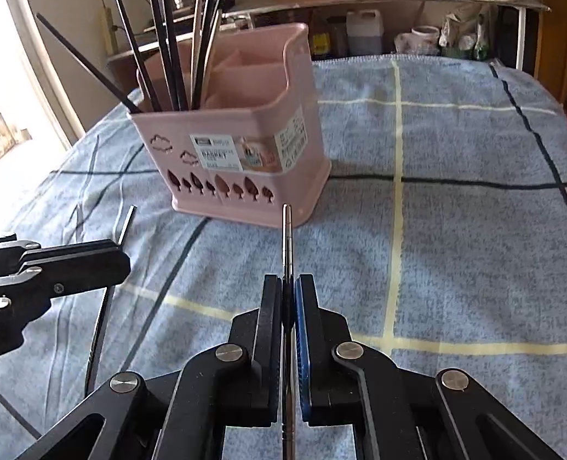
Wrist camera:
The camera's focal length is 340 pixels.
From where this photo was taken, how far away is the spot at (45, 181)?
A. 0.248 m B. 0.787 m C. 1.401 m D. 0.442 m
D.
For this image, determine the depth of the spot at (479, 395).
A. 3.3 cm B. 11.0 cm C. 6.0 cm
C.
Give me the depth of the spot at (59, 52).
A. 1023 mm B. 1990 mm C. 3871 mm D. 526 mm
A.
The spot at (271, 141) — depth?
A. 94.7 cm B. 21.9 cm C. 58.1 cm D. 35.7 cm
B.
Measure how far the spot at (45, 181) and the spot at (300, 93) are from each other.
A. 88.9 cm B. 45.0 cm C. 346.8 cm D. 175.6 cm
B.
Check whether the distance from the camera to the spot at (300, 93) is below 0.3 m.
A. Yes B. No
A.
